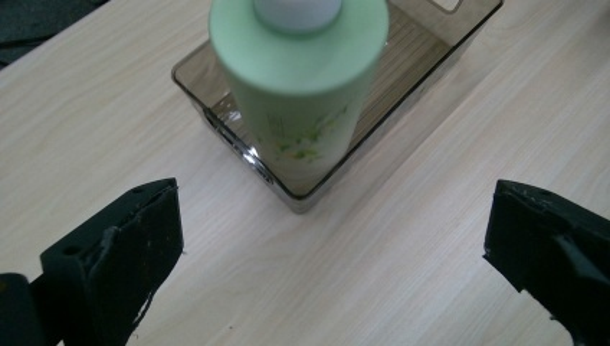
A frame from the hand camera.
distance the spot at column 305, row 205 and the spot at column 458, row 294
A: 103 mm B: 67 mm C: 158 mm
Answer:
C
Which is nearer in depth, the spot at column 68, row 49 or the spot at column 544, row 175?
A: the spot at column 544, row 175 B: the spot at column 68, row 49
Answer:
A
Does the spot at column 377, row 255 lie beyond 200 mm of the camera?
A: Yes B: No
Answer:
A
